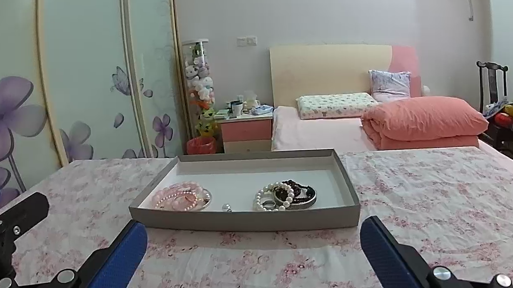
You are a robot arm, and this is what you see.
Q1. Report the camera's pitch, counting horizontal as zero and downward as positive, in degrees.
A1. 19

